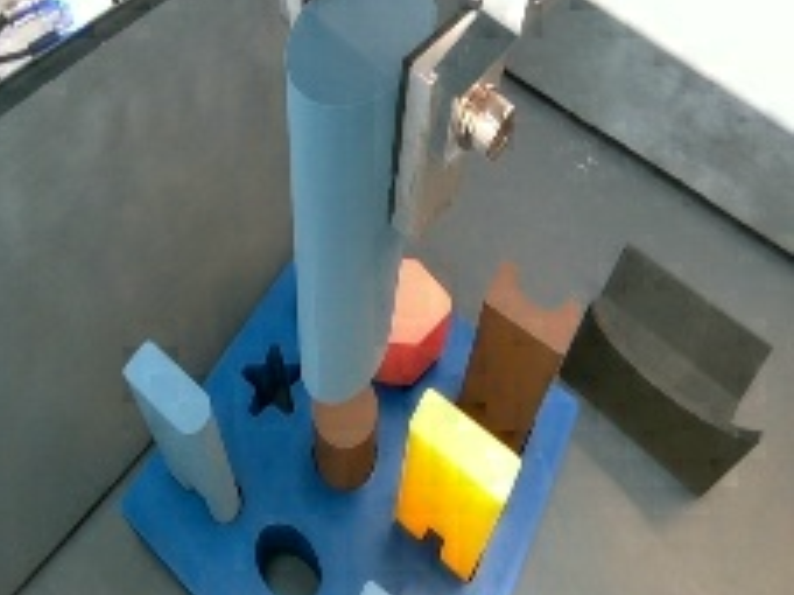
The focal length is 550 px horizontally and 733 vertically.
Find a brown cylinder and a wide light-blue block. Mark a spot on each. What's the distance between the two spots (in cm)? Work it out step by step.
Brown cylinder: pixel (344, 432), depth: about 32.6 cm
Wide light-blue block: pixel (176, 411), depth: about 27.8 cm
Difference across the image: about 8.8 cm
Depth difference = 32.6 - 27.8 = 4.8 cm
Total distance = sqrt(difference across the image^2 + depth difference^2) = sqrt(8.8^2 + 4.8^2) = 10.0 cm
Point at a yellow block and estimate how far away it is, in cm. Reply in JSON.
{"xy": [456, 484], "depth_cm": 27.3}
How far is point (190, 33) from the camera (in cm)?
44.2
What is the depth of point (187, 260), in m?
0.440
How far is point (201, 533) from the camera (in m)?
0.349
